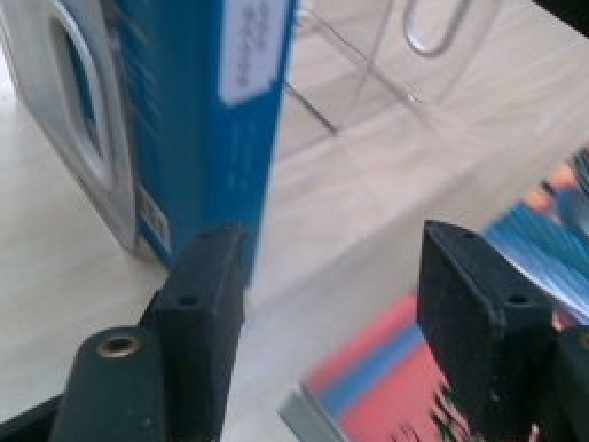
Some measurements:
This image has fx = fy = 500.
### What depth would a depth sensor at the camera report for the point at (24, 17)?
a. 84.7cm
b. 10.2cm
c. 41.8cm
d. 20.6cm
d

### What distance is the point at (239, 138) from the camera at?
a. 9.1cm
b. 15.0cm
b

### Which is the closer of the two, the point at (51, 140) or the point at (432, 269)?
a. the point at (51, 140)
b. the point at (432, 269)
b

### Which of the point at (464, 147) and the point at (564, 204) is at the greater distance from the camera?
a. the point at (564, 204)
b. the point at (464, 147)
b

### distance from camera to the point at (285, 30)?
a. 8.9cm
b. 13.0cm
c. 6.1cm
d. 18.9cm
b

### Distance between the point at (51, 140) and the point at (464, 147) please
a. 56.3cm
b. 27.1cm
b

